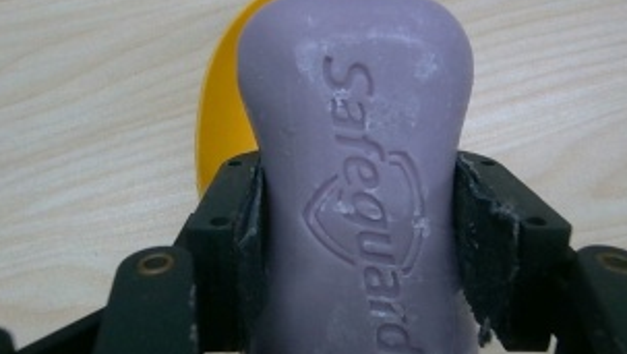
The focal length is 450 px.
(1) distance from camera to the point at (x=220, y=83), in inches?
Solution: 6.1 in, roughly.
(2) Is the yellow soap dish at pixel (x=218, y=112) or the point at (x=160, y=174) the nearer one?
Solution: Should be the yellow soap dish at pixel (x=218, y=112).
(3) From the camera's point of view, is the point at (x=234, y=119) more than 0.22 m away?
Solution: no
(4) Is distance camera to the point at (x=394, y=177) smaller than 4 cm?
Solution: no
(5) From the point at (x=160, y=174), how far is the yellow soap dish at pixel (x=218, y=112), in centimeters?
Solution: roughly 5.8 cm
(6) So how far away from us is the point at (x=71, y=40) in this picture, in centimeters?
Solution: Estimated at 21.1 cm.
